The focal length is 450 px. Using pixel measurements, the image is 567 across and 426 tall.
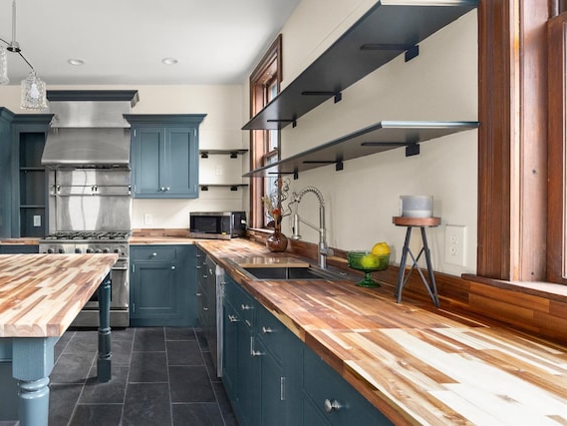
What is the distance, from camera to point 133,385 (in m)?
3.07

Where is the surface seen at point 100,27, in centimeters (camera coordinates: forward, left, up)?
(362, 148, 150)

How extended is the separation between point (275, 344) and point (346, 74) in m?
1.34

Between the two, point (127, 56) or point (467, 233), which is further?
point (127, 56)

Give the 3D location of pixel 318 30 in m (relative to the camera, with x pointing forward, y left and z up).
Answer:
(2.89, -0.22, 1.18)

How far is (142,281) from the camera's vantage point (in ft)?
15.2

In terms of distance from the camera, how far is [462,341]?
111 centimetres

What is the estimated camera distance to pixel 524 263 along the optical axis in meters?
1.34

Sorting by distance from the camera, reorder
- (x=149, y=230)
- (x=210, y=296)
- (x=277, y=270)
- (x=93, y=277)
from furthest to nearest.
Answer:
(x=149, y=230) > (x=210, y=296) > (x=277, y=270) > (x=93, y=277)

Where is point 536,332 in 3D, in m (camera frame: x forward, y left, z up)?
(1.19, -0.67, -0.32)

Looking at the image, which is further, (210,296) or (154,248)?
(154,248)

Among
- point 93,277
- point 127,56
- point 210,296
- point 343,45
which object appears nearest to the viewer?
point 343,45

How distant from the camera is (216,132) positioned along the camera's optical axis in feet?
17.4

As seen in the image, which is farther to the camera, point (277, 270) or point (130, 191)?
point (130, 191)

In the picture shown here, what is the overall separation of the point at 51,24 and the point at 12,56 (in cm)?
101

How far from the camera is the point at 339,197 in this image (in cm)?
265

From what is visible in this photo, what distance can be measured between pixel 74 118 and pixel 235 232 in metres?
2.17

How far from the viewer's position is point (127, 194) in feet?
16.7

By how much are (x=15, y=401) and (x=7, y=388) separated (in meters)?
0.09

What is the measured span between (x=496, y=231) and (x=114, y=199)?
4573mm

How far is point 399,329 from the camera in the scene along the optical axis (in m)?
1.23

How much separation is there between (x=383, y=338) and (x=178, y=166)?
420 centimetres

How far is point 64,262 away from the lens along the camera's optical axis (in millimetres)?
2811
